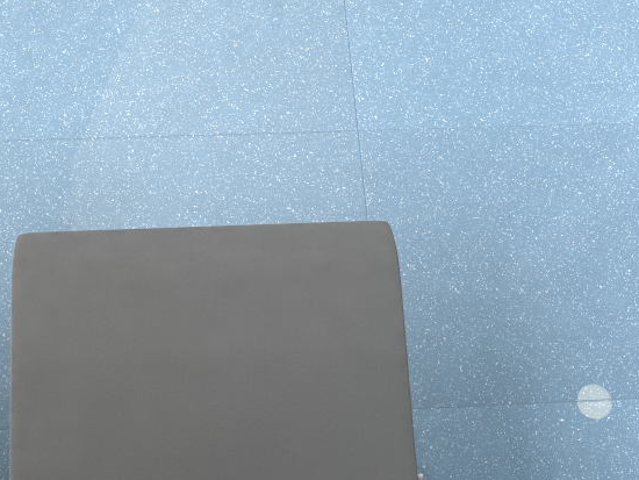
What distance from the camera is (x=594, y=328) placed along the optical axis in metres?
1.78

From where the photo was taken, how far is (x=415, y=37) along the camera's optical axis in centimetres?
191

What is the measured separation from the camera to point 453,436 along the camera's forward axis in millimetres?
1696

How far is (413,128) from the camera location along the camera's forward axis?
1.86 m

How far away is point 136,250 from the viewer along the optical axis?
4.29 ft

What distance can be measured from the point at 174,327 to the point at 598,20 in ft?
3.68

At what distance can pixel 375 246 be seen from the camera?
4.42 feet

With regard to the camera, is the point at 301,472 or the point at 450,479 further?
the point at 450,479

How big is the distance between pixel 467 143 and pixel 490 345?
0.36 meters

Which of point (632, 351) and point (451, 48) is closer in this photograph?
point (632, 351)

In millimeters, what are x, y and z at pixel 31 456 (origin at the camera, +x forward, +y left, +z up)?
(1231, 345, -259)

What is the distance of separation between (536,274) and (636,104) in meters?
0.40

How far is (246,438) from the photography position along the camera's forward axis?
1.27m

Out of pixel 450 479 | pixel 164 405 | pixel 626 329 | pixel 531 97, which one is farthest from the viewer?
pixel 531 97

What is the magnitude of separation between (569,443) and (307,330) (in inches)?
24.6

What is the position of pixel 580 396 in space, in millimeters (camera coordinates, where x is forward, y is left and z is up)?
(1744, -426, -255)

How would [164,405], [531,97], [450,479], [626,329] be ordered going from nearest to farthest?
[164,405] < [450,479] < [626,329] < [531,97]

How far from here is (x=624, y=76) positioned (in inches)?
76.5

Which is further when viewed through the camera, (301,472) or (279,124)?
(279,124)

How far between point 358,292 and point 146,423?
309 mm

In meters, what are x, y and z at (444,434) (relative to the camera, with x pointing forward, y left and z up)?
(1.70, -0.20, -0.31)

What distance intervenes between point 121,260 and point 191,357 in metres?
0.15

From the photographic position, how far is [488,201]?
1830mm
